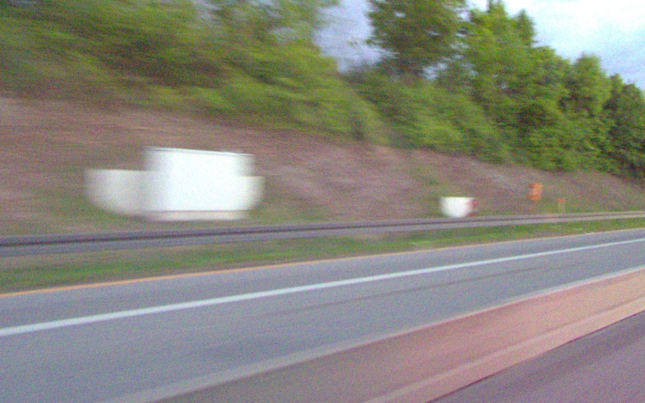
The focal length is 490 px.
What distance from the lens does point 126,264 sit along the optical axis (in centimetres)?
989

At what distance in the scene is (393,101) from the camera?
92.1 ft

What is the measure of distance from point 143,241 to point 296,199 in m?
8.60

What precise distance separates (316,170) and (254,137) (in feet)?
9.13

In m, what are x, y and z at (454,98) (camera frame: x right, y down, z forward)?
(8.62, -6.45, 31.29)

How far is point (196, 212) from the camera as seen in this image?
13.8m

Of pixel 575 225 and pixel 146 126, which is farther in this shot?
pixel 575 225

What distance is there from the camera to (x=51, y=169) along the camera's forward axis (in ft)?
44.7

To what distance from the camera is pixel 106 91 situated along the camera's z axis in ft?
58.6

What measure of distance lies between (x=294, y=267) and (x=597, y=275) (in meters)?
5.65

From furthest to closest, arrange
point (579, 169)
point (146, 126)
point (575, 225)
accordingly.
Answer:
1. point (579, 169)
2. point (575, 225)
3. point (146, 126)

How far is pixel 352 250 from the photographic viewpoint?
38.8 ft

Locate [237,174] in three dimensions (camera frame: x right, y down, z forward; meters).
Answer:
(-2.48, -0.78, 14.47)

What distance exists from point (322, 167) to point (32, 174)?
1001 centimetres

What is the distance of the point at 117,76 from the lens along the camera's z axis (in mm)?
19748

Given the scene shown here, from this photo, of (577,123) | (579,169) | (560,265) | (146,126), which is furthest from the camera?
(579,169)

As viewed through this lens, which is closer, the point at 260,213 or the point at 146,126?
the point at 260,213

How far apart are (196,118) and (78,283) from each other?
12107 millimetres

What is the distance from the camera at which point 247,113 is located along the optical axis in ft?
68.5

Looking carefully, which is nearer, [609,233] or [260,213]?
[260,213]

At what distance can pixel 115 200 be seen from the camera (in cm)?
1421

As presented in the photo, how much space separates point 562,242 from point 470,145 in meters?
14.4

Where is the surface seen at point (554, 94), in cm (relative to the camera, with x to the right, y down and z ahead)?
(1692, -749, 3454)
